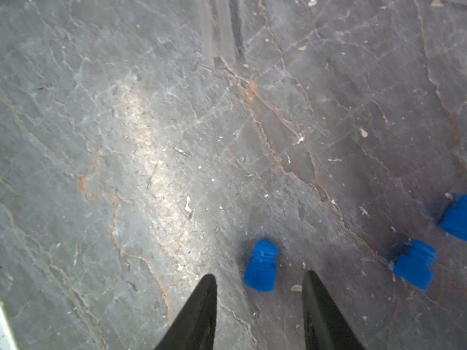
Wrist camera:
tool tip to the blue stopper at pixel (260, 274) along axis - 1.8 centimetres
